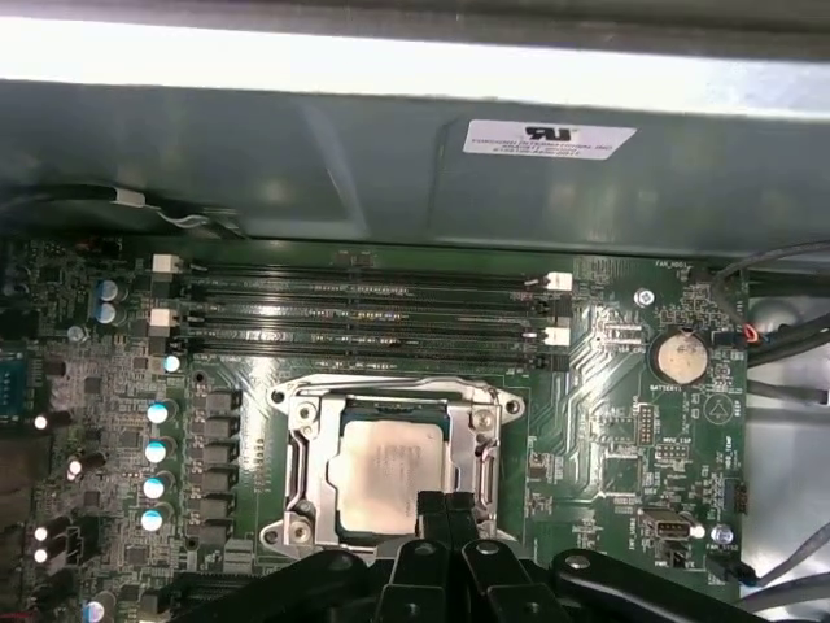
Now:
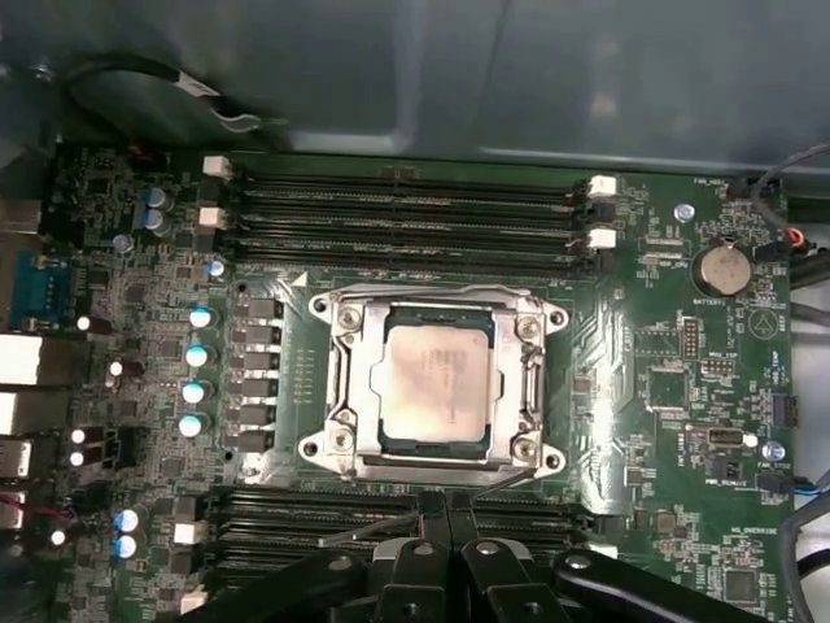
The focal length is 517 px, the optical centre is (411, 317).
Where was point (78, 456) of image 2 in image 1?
[42, 553]
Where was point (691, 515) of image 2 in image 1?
hidden
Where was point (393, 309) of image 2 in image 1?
[349, 402]
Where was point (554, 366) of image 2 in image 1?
[509, 455]
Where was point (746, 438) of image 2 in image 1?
[693, 530]
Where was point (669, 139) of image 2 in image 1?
[627, 236]
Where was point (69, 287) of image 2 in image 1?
[26, 378]
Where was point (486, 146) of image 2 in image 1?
[442, 235]
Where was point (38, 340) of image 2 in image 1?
out of view
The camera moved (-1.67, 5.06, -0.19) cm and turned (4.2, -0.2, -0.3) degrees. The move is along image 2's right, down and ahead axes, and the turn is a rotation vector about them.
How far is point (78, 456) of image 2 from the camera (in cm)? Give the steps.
Match in image 1: (42, 553)
Lens distortion: small
Corrected for the turn = (42, 553) rotated by (-4.2, 0.2, 0.3) degrees = (30, 598)
Disparity in y = 598 − 456 = 142 px
Pixels from centre = 598 − 317 = 281 px
Depth = (focal length × move down − pixels from centre × move ahead) / disparity = (517 × 5.06 − 281 × (-0.19)) / 142 = (2616.02 − (-53.39)) / 142 = 2669.41 / 142 = 18.8 cm
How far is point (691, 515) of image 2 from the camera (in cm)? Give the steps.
Match in image 1: hidden, so can't triangulate
Estimated depth ≈ 19.8 cm
